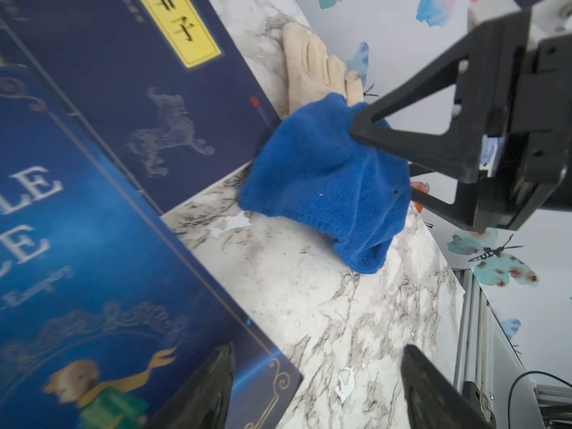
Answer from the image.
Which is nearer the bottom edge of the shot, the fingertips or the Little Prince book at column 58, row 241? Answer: The fingertips
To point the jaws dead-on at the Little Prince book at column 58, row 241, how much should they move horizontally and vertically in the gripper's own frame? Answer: Left by 108 millimetres, up by 33 millimetres
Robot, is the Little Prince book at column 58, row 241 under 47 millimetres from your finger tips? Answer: Nope
